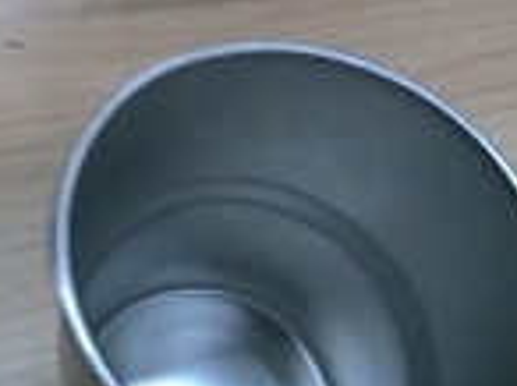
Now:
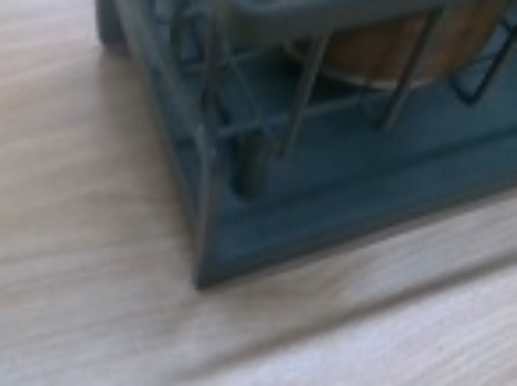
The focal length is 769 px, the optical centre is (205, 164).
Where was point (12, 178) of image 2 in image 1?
out of view
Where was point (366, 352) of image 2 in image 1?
[218, 20]
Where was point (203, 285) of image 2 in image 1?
out of view
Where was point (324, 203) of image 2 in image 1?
out of view
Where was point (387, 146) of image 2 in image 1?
out of view
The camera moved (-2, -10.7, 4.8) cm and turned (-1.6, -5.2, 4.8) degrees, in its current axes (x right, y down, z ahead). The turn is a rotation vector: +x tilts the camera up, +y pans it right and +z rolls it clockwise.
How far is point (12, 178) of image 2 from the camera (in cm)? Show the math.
Same point in image 1: out of view, so can't triangulate
Depth ≈ 22.7 cm
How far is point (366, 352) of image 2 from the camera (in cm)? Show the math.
Same point in image 1: (218, 20)
Lens distortion: small
With the camera's turn undone = (218, 20) rotated by (1.6, 5.2, -4.8) degrees = (275, -7)
Shift in y = -7 - 352 = -359 px
Pixels from centre = -7 - 164 = -171 px
Depth = (focal length × move down - pixels from centre × move ahead) / shift = (769 × (-10.7) - (-171) × 4.8) / (-359) = (-8228.3 - (-820.8)) / (-359) = -7407.5 / (-359) = 20.6 cm
